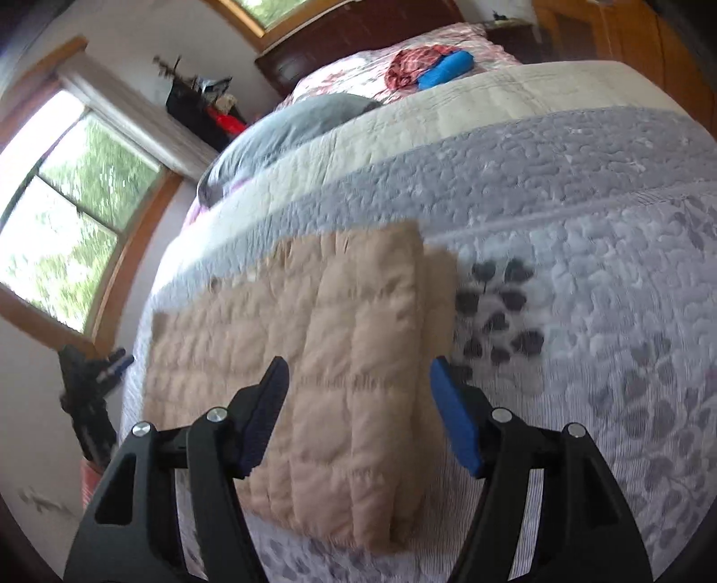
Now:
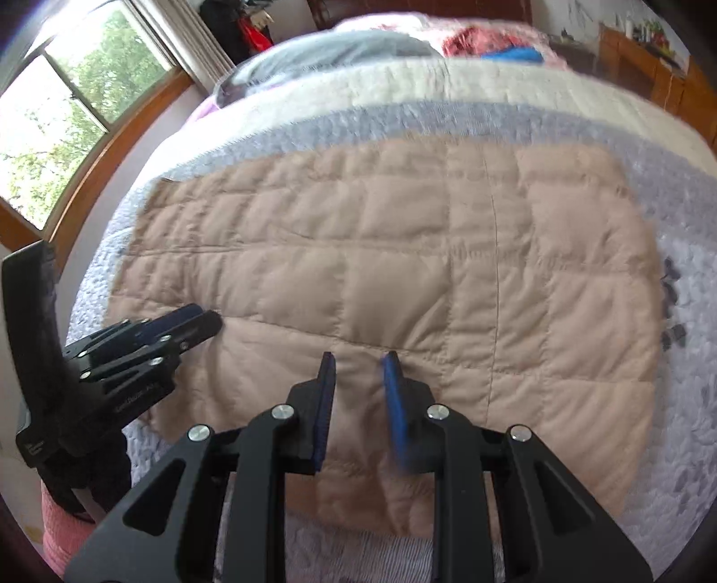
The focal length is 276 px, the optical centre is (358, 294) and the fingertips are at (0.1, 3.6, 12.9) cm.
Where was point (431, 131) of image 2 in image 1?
[304, 225]
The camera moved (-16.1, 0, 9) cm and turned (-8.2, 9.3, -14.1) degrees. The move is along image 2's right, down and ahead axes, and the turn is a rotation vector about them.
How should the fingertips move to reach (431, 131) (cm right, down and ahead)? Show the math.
Match in image 1: (304, 225)
Lens distortion: too large to triangulate
Depth ~ 22.1 cm
Right of the camera ~ 6.9 cm
Down from the camera ~ -15.4 cm
Offset = (right, down, depth) - fingertips = (6.9, -15.4, 22.1) - (0.1, 3.6, 12.9) = (6.8, -19.0, 9.2) cm
Between the fingers? no
